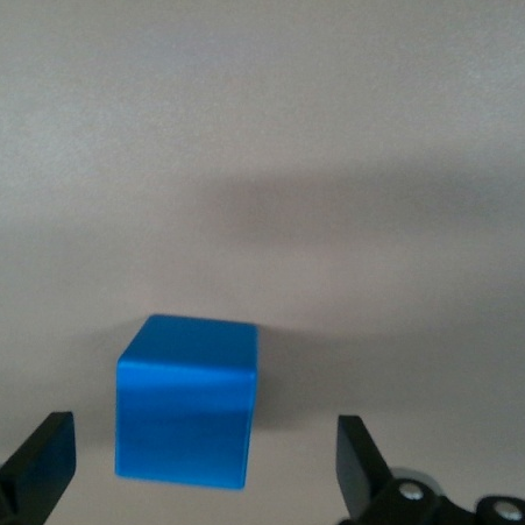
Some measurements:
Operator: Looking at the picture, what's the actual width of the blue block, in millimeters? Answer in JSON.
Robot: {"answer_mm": 48}
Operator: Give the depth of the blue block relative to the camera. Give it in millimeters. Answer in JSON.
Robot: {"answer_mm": 157}
